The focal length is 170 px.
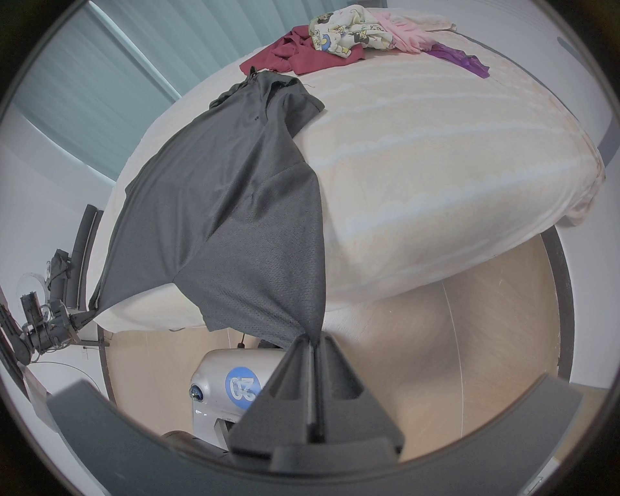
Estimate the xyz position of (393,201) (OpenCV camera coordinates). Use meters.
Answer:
(0.071, -0.039, 0.130)

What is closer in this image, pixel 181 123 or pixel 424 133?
pixel 424 133

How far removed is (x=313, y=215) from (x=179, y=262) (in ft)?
0.545

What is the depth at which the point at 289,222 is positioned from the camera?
134mm

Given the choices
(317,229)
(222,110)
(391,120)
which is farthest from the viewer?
(222,110)

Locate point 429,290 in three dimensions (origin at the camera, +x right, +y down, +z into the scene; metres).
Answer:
(0.381, 0.132, 0.455)

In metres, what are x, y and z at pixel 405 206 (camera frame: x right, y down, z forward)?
(0.080, -0.035, 0.127)

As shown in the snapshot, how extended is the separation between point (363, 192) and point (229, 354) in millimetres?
437

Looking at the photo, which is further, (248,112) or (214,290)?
(248,112)

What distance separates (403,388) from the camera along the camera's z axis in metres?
0.378

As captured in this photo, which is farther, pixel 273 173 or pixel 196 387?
pixel 196 387

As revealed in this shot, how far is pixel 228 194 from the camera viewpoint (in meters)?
0.161

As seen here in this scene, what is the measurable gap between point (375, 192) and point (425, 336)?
20.23 inches

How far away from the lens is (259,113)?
221mm

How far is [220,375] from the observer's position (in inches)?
11.71

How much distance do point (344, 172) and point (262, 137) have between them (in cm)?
10.9

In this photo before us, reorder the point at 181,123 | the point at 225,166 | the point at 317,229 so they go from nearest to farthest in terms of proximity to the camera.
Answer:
the point at 317,229 < the point at 225,166 < the point at 181,123

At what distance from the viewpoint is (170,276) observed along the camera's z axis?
0.554 ft

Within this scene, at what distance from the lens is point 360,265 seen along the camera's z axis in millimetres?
147

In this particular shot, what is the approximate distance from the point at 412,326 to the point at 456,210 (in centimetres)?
45.7

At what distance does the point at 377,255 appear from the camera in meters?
0.140

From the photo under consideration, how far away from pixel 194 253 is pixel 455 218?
0.263 m

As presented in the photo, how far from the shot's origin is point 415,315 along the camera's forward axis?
0.443 m
